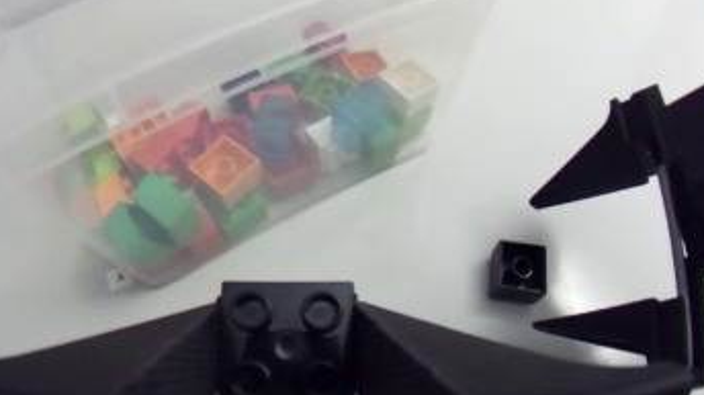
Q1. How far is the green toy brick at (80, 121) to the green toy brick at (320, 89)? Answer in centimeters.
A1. 10.5 cm

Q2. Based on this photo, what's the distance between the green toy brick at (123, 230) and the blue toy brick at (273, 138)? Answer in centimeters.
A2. 8.5 cm

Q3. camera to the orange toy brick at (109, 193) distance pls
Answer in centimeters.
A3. 18.5 cm

